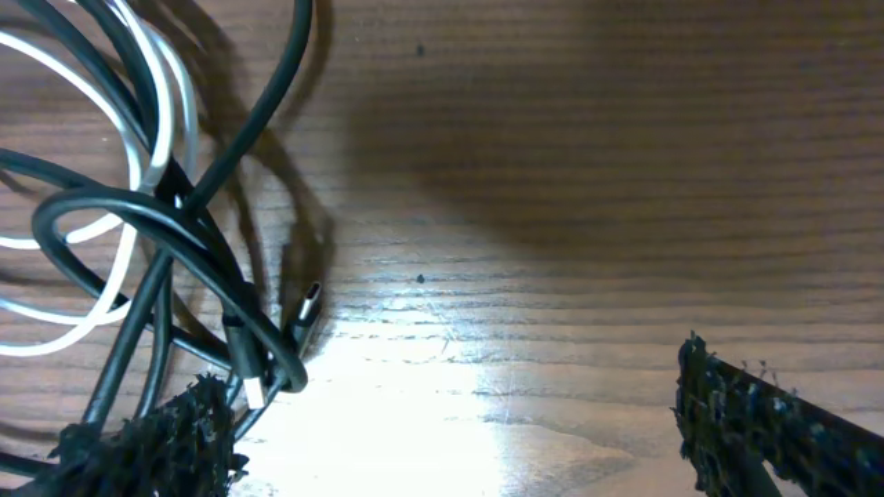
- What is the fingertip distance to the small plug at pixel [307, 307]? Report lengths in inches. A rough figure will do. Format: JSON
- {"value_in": 2}
